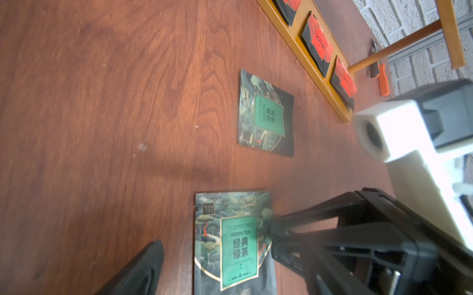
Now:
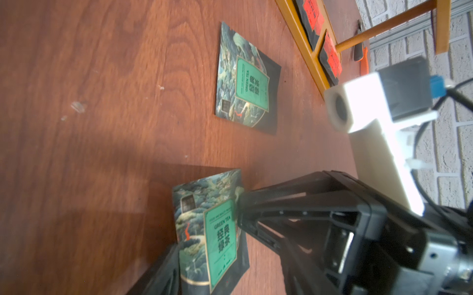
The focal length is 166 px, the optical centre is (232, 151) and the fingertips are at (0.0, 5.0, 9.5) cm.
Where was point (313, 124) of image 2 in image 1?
[331, 143]
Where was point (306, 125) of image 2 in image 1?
[324, 144]
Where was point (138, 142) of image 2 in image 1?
[180, 170]
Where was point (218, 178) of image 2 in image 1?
[241, 196]
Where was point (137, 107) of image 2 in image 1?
[180, 143]
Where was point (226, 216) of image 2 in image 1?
[245, 229]
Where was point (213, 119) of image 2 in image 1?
[237, 147]
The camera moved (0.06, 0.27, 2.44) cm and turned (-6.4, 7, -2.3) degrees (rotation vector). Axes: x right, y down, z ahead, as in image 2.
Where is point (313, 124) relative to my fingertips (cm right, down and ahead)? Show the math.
Same point in image 1: (331, 143)
Lens distortion: small
Without the rotation = (331, 143) rotated by (6.4, -7, 2.3) degrees = (307, 129)
Shift in x = 307 - 313 = -6 px, too small to triangulate
Estimated depth ~ 27.0 cm
Right of the camera ~ 13.2 cm
Down from the camera ~ -4.2 cm
Offset = (right, down, depth) - fingertips = (13.2, -4.2, 27.0) - (0.0, 5.0, 9.5) = (13.2, -9.2, 17.5) cm
Would the fingertips close on that exact spot? no
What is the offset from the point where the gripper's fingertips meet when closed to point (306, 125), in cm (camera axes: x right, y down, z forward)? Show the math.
Same point in image 1: (324, 144)
Lens distortion: small
Without the rotation = (324, 144) rotated by (6.4, -7, 2.3) degrees = (300, 129)
Shift in x = 300 - 306 = -6 px, too small to triangulate
Estimated depth ~ 25.1 cm
Right of the camera = (x - centre x) * depth / focal length = (306 - 232) * 25.1 / 166 = 11.2 cm
Down from the camera = (y - centre y) * depth / focal length = (125 - 151) * 25.1 / 166 = -3.9 cm
Offset = (right, down, depth) - fingertips = (11.2, -3.9, 25.1) - (0.0, 5.0, 9.5) = (11.2, -8.9, 15.6) cm
Would the fingertips close on that exact spot? no
